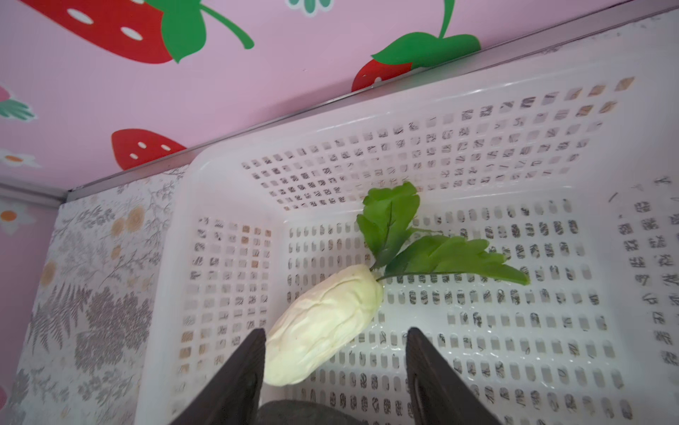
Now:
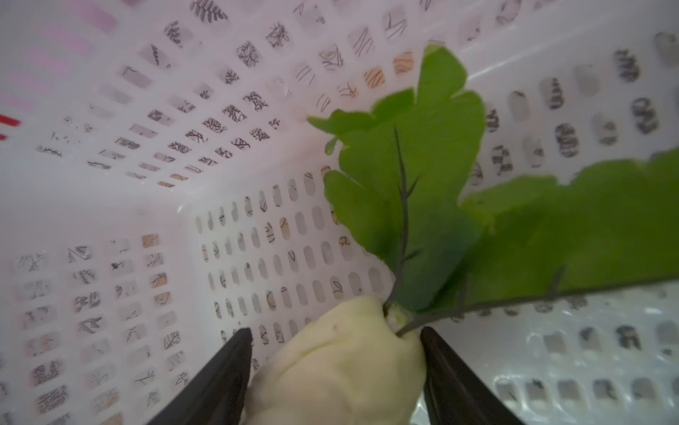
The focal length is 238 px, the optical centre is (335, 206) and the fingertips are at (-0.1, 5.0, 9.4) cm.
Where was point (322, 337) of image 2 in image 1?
[347, 277]
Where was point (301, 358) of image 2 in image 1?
[337, 285]
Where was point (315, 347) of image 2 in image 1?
[344, 281]
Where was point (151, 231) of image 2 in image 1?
[269, 228]
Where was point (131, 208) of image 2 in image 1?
[265, 214]
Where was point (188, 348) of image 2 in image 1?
[270, 295]
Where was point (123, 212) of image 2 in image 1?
[263, 215]
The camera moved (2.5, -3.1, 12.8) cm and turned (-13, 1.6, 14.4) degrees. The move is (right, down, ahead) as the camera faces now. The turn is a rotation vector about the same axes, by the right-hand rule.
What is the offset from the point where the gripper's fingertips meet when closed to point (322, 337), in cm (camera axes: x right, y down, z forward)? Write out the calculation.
In image 1: (347, 277)
Lens distortion: small
Corrected for the turn = (347, 277) rotated by (13, -1.6, -14.4) degrees = (350, 217)
Shift in y = 217 - 337 = -120 px
Pixels from centre = 217 - 206 = 11 px
Depth = (focal length * move down - pixels from centre * move ahead) / shift = (238 * (-3.1) - 11 * 12.8) / (-120) = (-737.8 - 140.8) / (-120) = -878.6 / (-120) = 7.3 cm
Right of the camera ≈ -0.4 cm
Down from the camera ≈ 3.8 cm
From the fingertips = (right, down, depth) - fingertips = (-0.4, 3.8, 7.3) - (-0.1, 5.0, 9.4) = (-0.3, -1.2, -2.1) cm
Between the fingers? no
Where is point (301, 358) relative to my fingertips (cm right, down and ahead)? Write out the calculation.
In image 1: (337, 285)
Lens distortion: small
Corrected for the turn = (337, 285) rotated by (13, -1.6, -14.4) degrees = (343, 227)
Shift in y = 227 - 358 = -131 px
Pixels from centre = 227 - 206 = 21 px
Depth = (focal length * move down - pixels from centre * move ahead) / shift = (238 * (-3.1) - 21 * 12.8) / (-131) = (-737.8 - 268.8) / (-131) = -1006.6 / (-131) = 7.7 cm
Right of the camera ≈ -1.1 cm
Down from the camera ≈ 4.6 cm
From the fingertips = (right, down, depth) - fingertips = (-1.1, 4.6, 7.7) - (-0.1, 5.0, 9.4) = (-1.0, -0.4, -1.7) cm
Between the fingers? maybe
